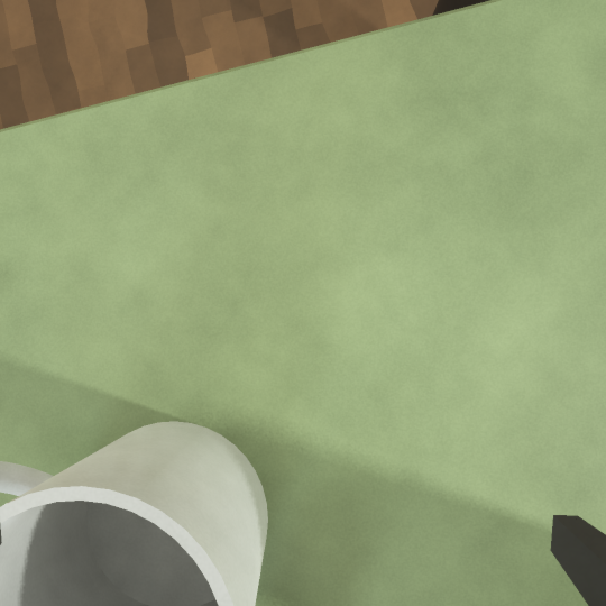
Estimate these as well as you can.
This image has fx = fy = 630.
- Compute the depth of the mug in camera coordinates. I need it in centimeters.
- In camera coordinates, the mug has a depth of 22.7 cm.
- From the hand camera, give the mug's vertical offset from the gripper centerline. I need it in centimeters.
- To line the gripper up with the mug in its own frame, it must move 6.7 cm down.
- What lateral and vertical jog brings the TCP onto the line toward the spot at (152, 290) in centimeters?
- For a straight-on approach to the spot at (152, 290), shift the end effector 4.4 cm to the left and 2.1 cm up.
- What's the move from fingertips to the spot at (236, 296), per gripper axis in centimeters?
- To bring the fingertips to the spot at (236, 296), the gripper must move 1.3 cm to the left, 1.9 cm up and 12.9 cm forward.
- Tell me whether the mug sits left of the fingers. True or false?
- true
- Moving forward 20 cm along where it's aimed, does the hand stay short of the spot at (152, 290)? True or false?
- false
- What's the distance from my viewpoint to the spot at (432, 391) in centimeters?
- The spot at (432, 391) appears at a camera distance of 22.2 cm.
- side-to-side offset of the spot at (432, 391) from fingertips
I need it in centimeters.
- To be in line with the spot at (432, 391), the fingertips should slide 5.8 cm to the right.
